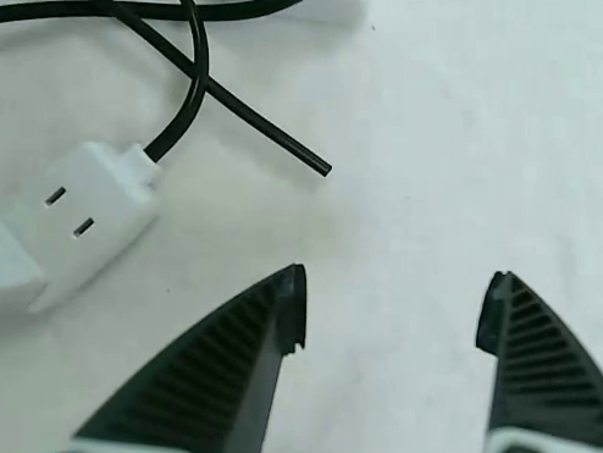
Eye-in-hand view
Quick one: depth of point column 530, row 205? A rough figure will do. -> Roughly 18cm.
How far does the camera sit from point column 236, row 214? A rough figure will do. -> Roughly 18cm.
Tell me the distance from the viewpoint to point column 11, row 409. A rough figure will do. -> Roughly 18cm.
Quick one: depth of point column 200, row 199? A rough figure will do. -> Roughly 18cm.
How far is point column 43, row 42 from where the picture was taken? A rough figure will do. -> Roughly 19cm.
